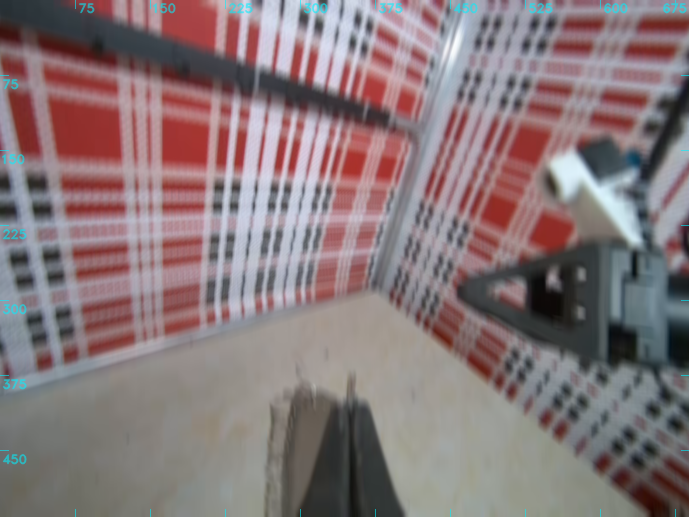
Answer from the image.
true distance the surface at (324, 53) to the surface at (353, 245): 45.0cm
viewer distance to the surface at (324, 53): 51.7cm
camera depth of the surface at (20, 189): 37.0cm
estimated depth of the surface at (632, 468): 54.8cm
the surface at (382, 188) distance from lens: 79.5cm
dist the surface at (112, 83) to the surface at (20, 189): 16.8cm
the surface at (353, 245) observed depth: 83.9cm
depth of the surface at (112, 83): 37.2cm
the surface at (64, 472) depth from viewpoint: 35.8cm
